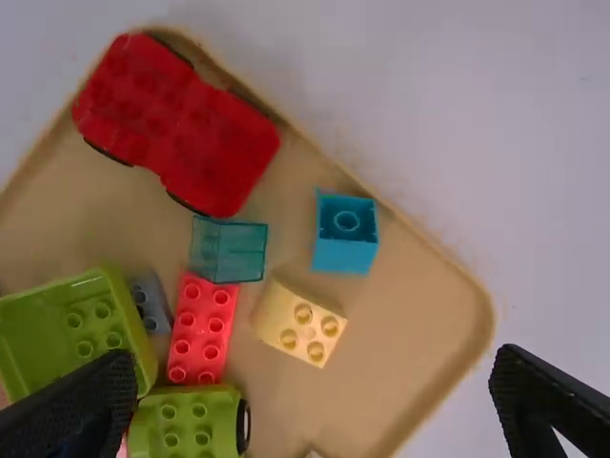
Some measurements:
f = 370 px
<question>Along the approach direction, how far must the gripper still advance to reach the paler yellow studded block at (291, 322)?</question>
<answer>About 9.2 cm.</answer>
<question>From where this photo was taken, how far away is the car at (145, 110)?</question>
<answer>About 18.4 cm.</answer>
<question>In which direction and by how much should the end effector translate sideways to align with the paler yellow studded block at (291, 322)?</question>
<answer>1.3 cm left.</answer>
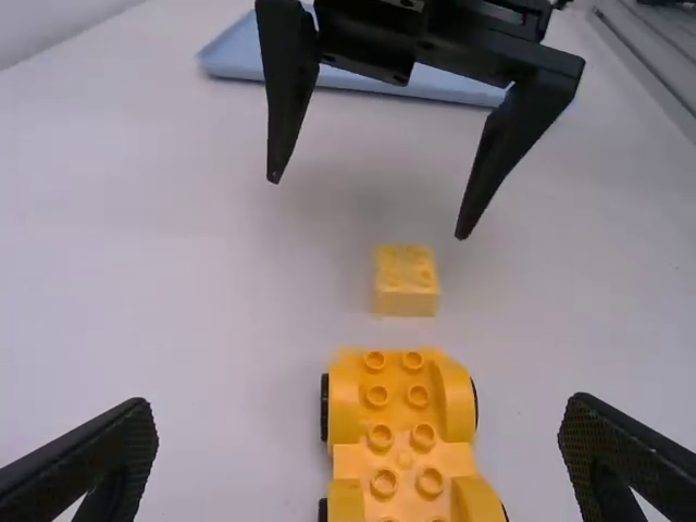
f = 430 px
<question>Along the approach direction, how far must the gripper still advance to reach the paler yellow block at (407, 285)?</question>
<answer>About 11.9 cm.</answer>
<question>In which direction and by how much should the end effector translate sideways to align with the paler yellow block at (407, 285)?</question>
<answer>2.5 cm right.</answer>
